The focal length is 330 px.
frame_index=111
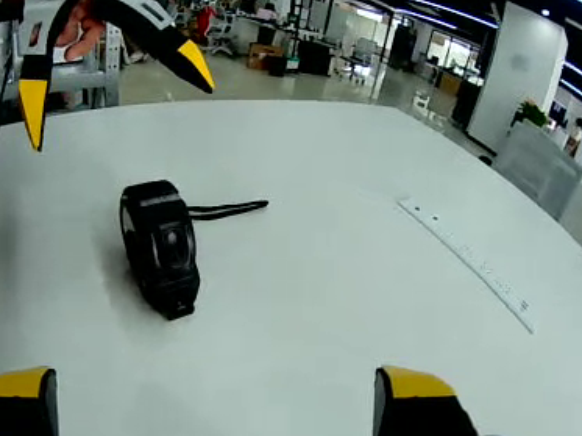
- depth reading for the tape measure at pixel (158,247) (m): 0.21
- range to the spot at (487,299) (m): 0.37
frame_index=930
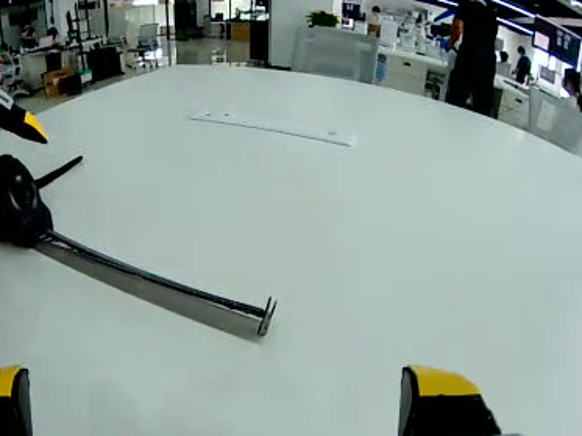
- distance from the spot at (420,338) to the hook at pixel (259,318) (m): 0.12
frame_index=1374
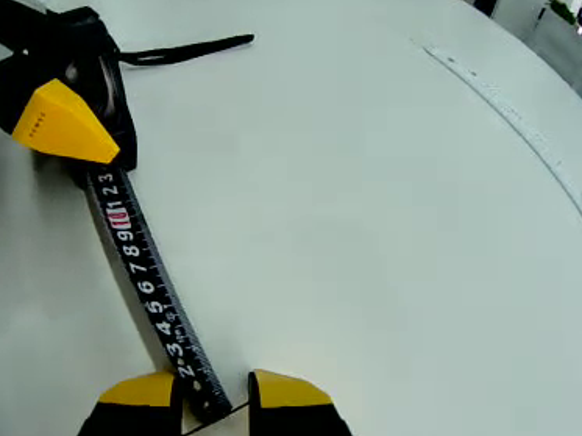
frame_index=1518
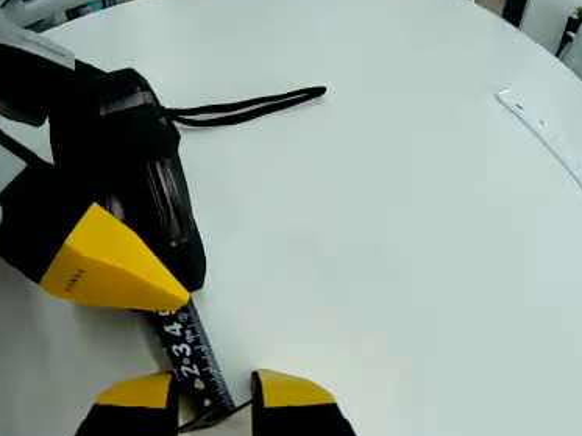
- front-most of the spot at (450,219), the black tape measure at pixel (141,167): black tape measure at pixel (141,167)
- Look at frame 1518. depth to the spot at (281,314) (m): 0.14
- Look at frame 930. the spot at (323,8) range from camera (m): 4.78
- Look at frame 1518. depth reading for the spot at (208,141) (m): 0.20
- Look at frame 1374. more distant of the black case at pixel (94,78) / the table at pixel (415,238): table
